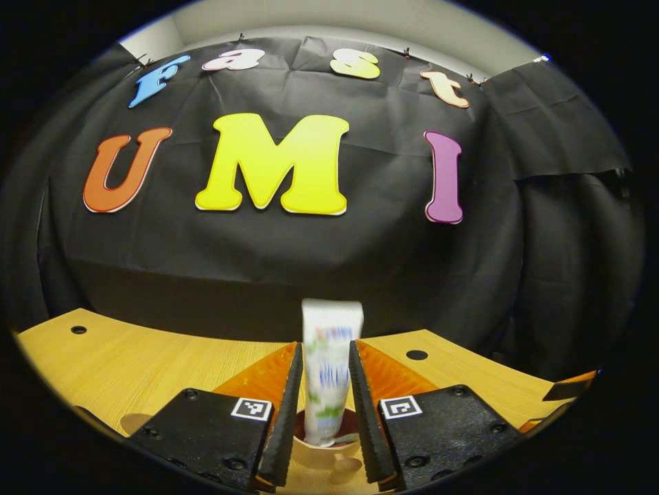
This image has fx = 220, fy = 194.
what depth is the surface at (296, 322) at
Approximately 18.7in.
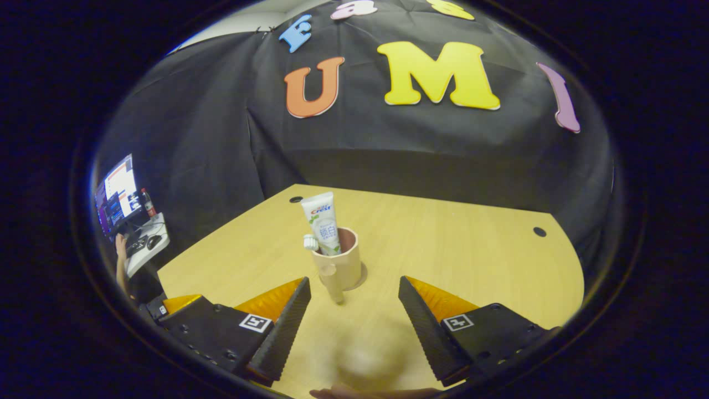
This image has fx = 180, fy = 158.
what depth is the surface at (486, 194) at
Approximately 18.2in.
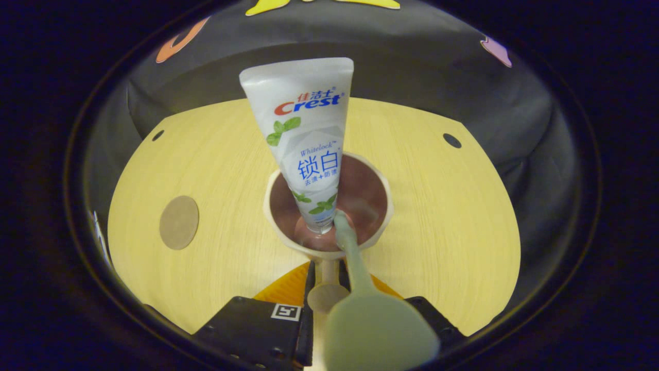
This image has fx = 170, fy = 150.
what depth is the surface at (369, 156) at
Approximately 9.9in.
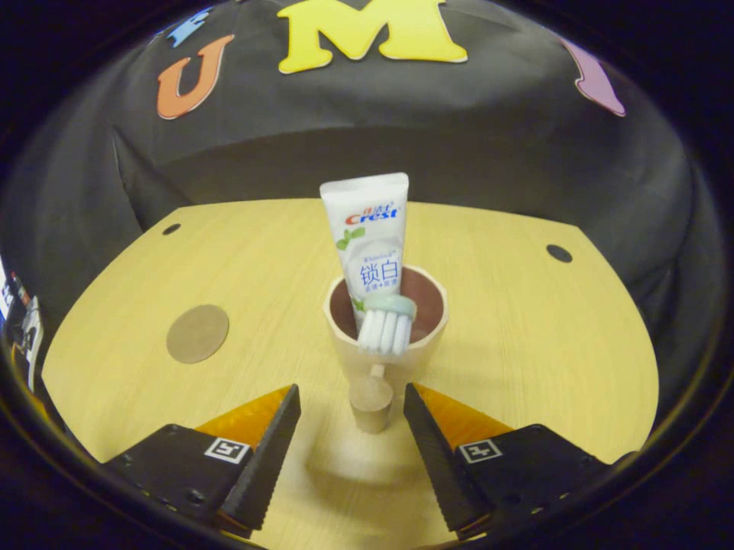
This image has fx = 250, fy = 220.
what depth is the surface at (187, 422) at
Approximately 5.9in.
